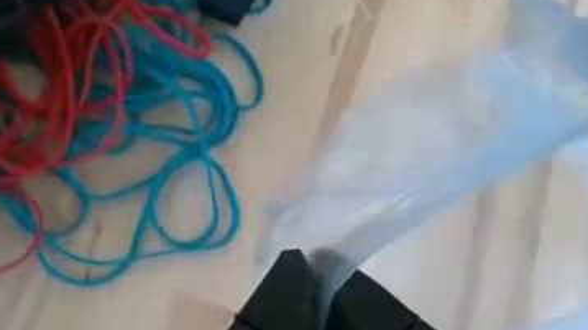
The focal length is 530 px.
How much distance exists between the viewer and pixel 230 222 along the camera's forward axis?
233 millimetres

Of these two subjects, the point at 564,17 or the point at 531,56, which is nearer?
the point at 531,56

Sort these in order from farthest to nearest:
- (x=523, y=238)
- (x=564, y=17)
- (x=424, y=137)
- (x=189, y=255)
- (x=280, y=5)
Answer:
(x=564, y=17)
(x=523, y=238)
(x=424, y=137)
(x=280, y=5)
(x=189, y=255)

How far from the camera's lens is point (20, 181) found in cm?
18.8

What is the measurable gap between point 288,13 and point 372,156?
0.084m

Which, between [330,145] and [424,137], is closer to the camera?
[330,145]

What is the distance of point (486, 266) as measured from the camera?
0.316 metres

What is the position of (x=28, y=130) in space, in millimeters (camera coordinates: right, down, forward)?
(-94, -12, 183)

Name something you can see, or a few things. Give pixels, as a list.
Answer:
- clear plastic bag (459, 145)

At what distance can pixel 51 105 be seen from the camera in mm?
183

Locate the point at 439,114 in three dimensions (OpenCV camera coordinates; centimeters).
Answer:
(8.3, -2.9, 31.4)

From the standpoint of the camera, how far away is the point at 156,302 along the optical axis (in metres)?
0.210

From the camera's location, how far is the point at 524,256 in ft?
1.101

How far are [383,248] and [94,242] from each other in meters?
0.145

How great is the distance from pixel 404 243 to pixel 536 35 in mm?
190

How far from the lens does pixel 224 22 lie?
241mm

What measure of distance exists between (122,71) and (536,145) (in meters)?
0.275

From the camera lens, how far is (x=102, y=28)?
190mm
